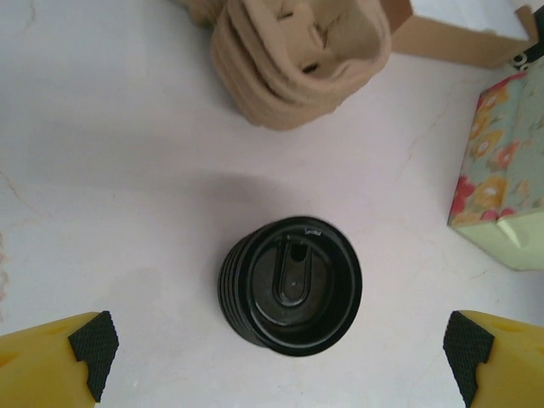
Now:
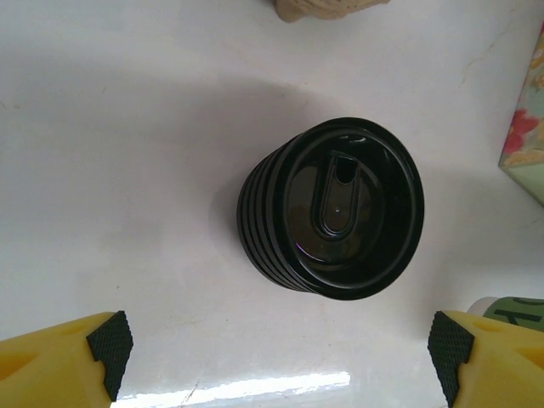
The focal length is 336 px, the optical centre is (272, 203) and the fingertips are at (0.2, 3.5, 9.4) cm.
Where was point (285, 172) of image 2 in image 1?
[248, 259]
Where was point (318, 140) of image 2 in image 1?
[274, 233]
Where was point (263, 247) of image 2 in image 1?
[233, 312]
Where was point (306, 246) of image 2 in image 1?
[268, 312]
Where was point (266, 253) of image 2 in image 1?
[235, 317]
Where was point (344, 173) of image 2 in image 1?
[297, 255]
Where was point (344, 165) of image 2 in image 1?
[297, 249]
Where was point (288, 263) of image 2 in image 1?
[251, 326]
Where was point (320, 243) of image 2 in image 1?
[280, 310]
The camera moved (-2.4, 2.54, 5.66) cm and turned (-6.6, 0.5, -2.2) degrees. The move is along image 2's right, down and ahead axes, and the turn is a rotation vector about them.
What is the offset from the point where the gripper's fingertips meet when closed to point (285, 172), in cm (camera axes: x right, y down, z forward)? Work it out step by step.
In image 1: (248, 259)
Lens distortion: small
Without the rotation = (248, 259) rotated by (6.6, -0.5, 2.2) degrees = (244, 219)
Parallax in y = 219 − 172 = 47 px
Pixels from centre = 219 − 203 = 16 px
Depth = (focal length × move down − pixels from centre × move ahead) / parallax = (336 × 2.54 − 16 × 5.66) / 47 = (853.44 − 90.56) / 47 = 762.88 / 47 = 16.2 cm
Right of the camera = (x − centre x) × depth / focal length = (285 − 272) × 16.2 / 336 = 0.6 cm
Down from the camera = (y − centre y) × depth / focal length = (172 − 203) × 16.2 / 336 = -1.5 cm
Offset = (right, down, depth) − fingertips = (0.6, -1.5, 16.2) − (0.2, 3.5, 9.4) = (0.4, -5.0, 6.8) cm
Between the fingers? no
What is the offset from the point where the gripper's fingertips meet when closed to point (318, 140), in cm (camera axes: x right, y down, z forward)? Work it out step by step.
In image 1: (274, 233)
Lens distortion: small
Without the rotation = (274, 233) rotated by (6.6, -0.5, 2.2) degrees = (271, 194)
Parallax in y = 194 − 140 = 54 px
Pixels from centre = 194 − 203 = -9 px
Depth = (focal length × move down − pixels from centre × move ahead) / parallax = (336 × 2.54 − (-9) × 5.66) / 54 = (853.44 − (-50.94)) / 54 = 904.38 / 54 = 16.7 cm
Right of the camera = (x − centre x) × depth / focal length = (318 − 272) × 16.7 / 336 = 2.3 cm
Down from the camera = (y − centre y) × depth / focal length = (140 − 203) × 16.7 / 336 = -3.1 cm
Offset = (right, down, depth) − fingertips = (2.3, -3.1, 16.7) − (0.2, 3.5, 9.4) = (2.1, -6.6, 7.3) cm
Between the fingers? no
